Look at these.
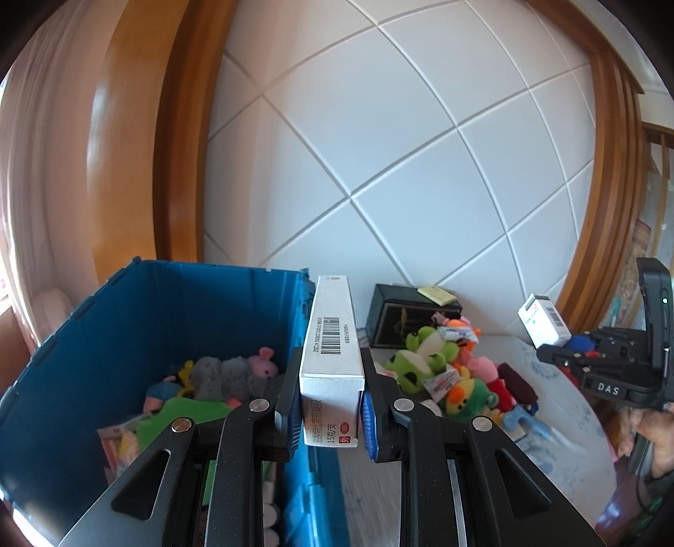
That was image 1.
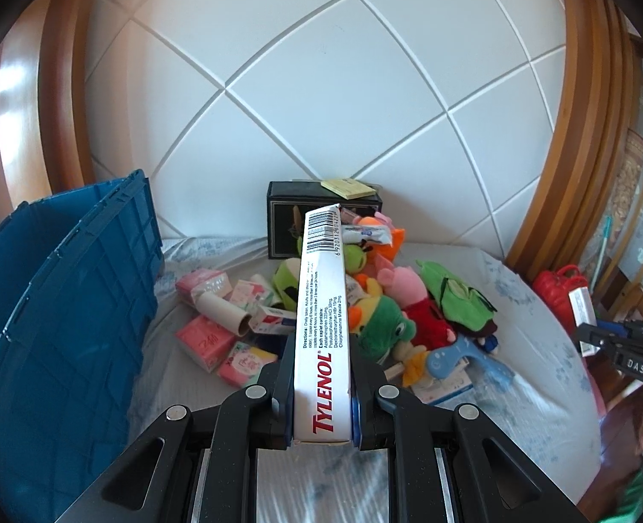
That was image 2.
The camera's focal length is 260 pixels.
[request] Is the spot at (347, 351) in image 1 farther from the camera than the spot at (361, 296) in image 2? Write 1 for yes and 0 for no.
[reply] 0
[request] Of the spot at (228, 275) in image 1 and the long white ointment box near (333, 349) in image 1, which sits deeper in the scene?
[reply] the spot at (228, 275) in image 1
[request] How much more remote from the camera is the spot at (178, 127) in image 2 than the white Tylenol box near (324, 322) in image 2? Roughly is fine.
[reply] 48cm
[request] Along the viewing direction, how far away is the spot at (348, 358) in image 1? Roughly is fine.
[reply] 10cm
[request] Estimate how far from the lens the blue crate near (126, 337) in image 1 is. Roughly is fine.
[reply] 40cm
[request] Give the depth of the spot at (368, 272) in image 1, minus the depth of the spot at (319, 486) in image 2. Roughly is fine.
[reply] 57cm
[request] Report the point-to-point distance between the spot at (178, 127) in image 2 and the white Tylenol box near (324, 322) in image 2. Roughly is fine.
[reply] 73cm
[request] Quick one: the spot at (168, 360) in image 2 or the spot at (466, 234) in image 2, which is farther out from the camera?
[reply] the spot at (466, 234) in image 2
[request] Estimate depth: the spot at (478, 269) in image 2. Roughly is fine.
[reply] 77cm
